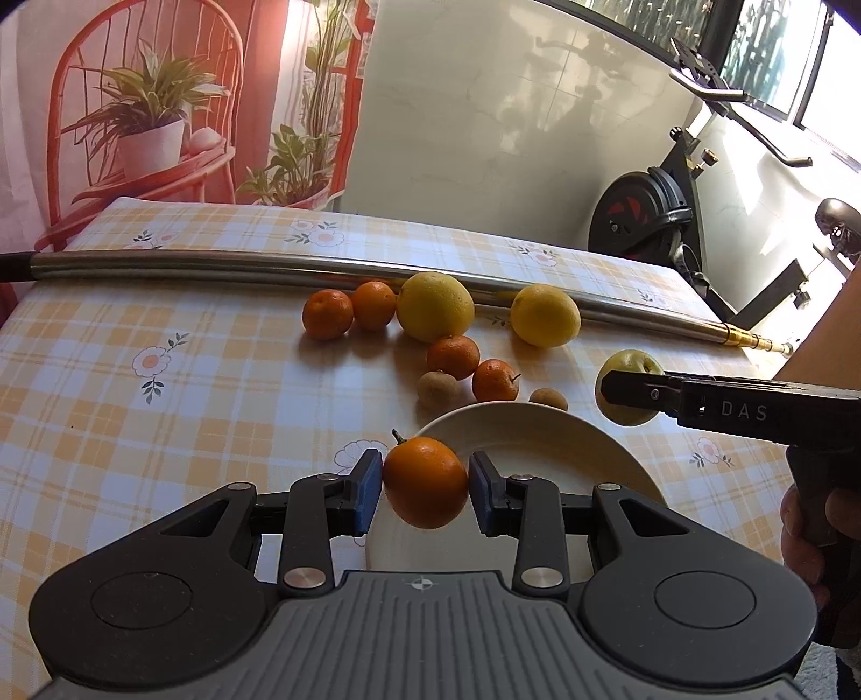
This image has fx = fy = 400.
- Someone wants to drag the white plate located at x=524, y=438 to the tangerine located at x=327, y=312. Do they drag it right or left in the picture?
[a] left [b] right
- [a]
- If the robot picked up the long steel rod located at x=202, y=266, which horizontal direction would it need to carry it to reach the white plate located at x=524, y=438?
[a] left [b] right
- [b]
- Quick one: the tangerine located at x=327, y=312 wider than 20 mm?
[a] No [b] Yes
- [b]
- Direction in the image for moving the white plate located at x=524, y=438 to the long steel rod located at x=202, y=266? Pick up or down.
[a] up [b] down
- [a]
